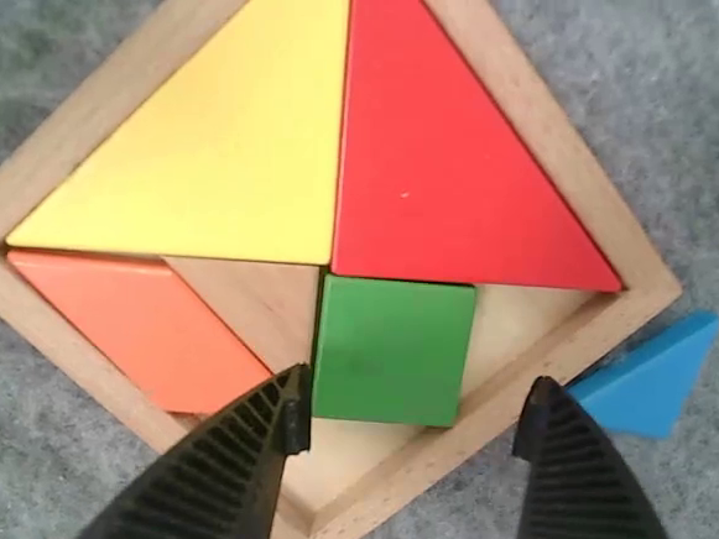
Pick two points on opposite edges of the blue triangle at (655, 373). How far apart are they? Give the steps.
True span ≈ 2.0 cm
Opposite edges: (638, 346), (680, 413)
Apparent span = √((680 − 638)² + (413 − 346)²) = 79 px
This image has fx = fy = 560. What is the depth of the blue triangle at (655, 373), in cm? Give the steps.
Distance = focal length × true span / apparent span = 560 × 2.0 / 79 = 14.2 cm
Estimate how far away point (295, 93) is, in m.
0.115
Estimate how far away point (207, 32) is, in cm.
11.1
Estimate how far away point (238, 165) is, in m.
0.118
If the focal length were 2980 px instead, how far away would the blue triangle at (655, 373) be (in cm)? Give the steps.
Distance = focal length × true span / apparent span = 2980 × 2.0 / 79 = 75.4 cm
